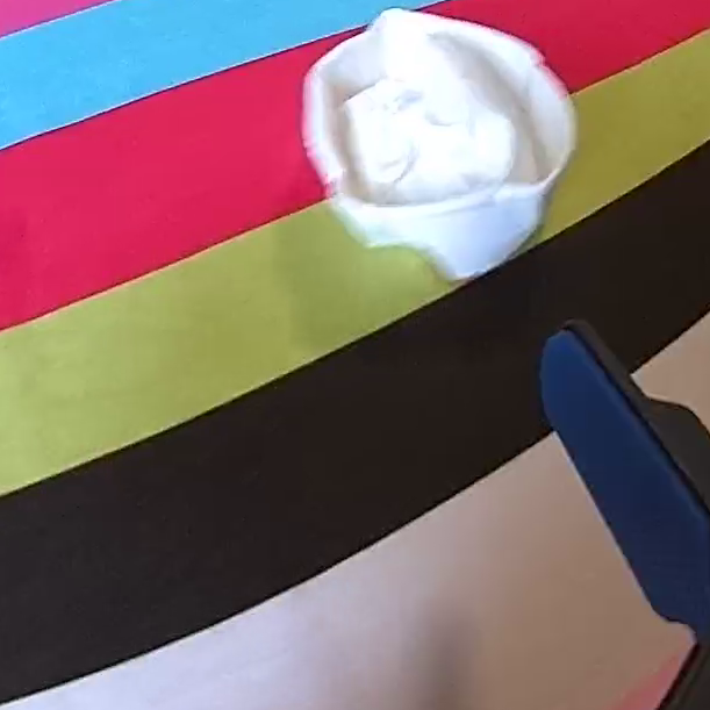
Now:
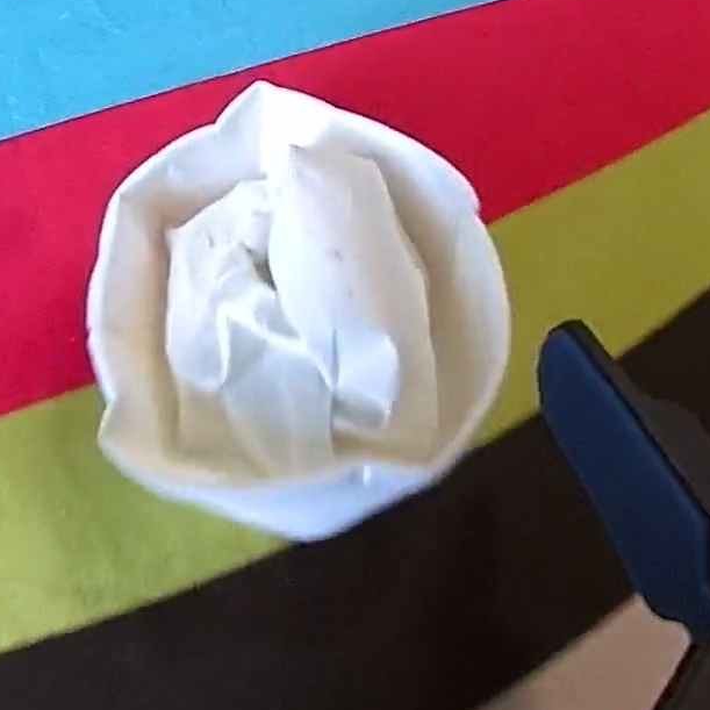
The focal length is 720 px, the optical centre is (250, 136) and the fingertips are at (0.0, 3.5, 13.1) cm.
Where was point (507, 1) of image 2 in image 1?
out of view
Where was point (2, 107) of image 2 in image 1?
[191, 58]
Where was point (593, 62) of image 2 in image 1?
[610, 8]
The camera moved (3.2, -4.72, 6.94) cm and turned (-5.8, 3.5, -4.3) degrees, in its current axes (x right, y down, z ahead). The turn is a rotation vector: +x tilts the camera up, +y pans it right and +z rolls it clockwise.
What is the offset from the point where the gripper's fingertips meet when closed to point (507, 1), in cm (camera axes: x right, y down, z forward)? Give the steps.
Match in image 1: out of view, so can't triangulate
Estimated depth: about 22.0 cm
Right of the camera: about 8.3 cm
Down from the camera: about -4.4 cm
From the fingertips = (right, down, depth) - fingertips = (8.3, -4.4, 22.0) - (0.0, 3.5, 13.1) = (8.3, -7.9, 8.9) cm
Would closing now pinch that exact spot? no
